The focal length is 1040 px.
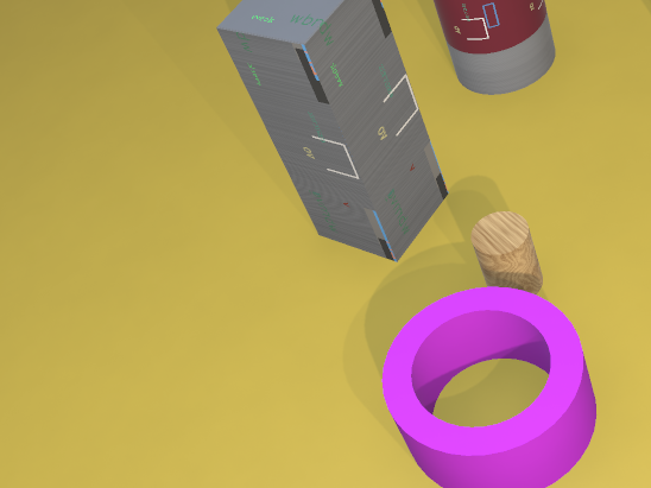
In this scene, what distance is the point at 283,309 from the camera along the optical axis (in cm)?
71.0

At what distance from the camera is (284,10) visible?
0.599 meters

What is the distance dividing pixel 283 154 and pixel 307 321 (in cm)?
11.2

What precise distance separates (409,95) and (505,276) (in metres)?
0.130

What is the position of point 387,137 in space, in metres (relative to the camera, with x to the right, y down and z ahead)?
(0.039, -0.067, 0.656)

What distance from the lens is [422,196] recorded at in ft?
2.314

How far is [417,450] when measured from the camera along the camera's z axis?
1.856 ft

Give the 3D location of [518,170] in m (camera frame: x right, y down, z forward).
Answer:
(0.133, -0.051, 0.724)

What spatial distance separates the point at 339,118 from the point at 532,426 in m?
0.208

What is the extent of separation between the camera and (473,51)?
29.82 inches

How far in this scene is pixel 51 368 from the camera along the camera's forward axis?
744 millimetres

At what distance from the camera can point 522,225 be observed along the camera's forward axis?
24.65 inches

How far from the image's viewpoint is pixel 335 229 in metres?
0.722

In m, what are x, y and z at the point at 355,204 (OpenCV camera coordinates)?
(0.020, -0.026, 0.676)

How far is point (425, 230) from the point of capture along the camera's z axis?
2.346 ft
